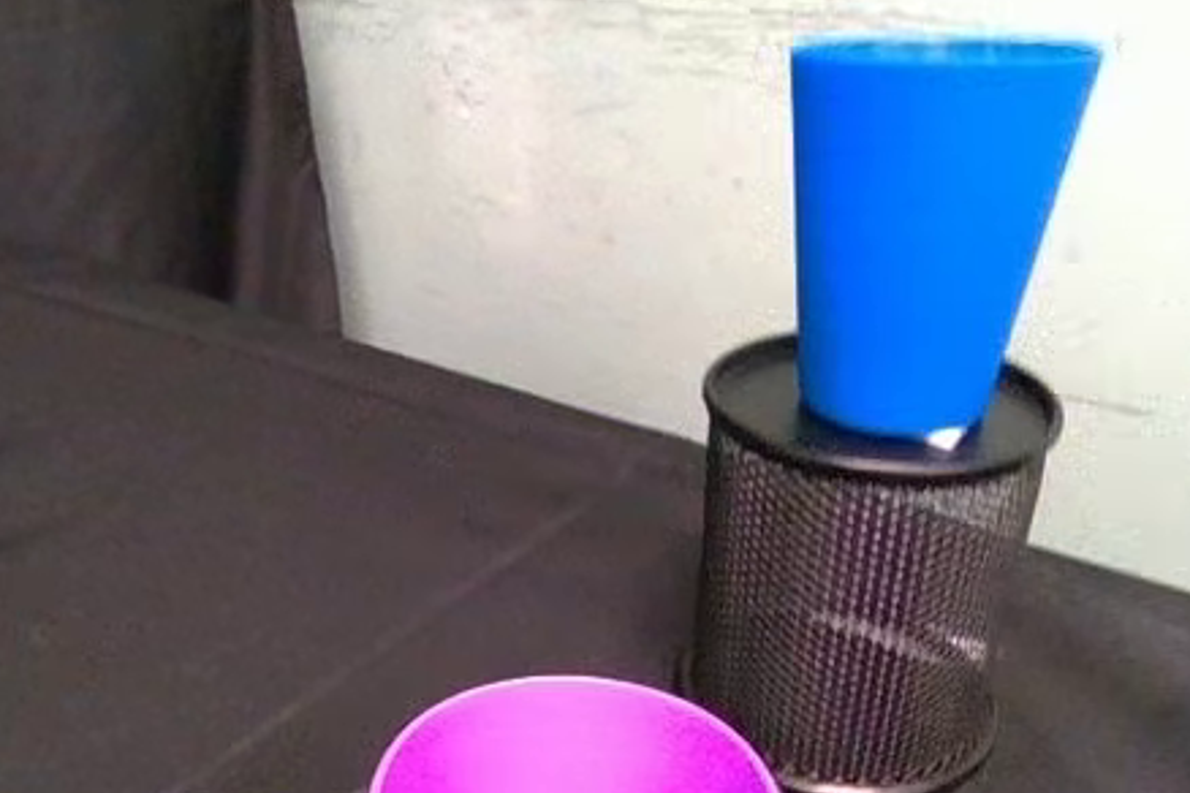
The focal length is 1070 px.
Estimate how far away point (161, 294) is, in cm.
67.0
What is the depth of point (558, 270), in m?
0.839
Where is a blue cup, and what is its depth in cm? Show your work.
Position in the image: (933, 139)
Edge pixels: (797, 237), (1041, 237)
Size in the image = 1041 - 797 = 244 px
True size ~ 5.0 cm
Distance from the camera = focal length * true size / size in the image = 1070 * 5.0 / 244 = 21.9 cm
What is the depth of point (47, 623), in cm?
35.6
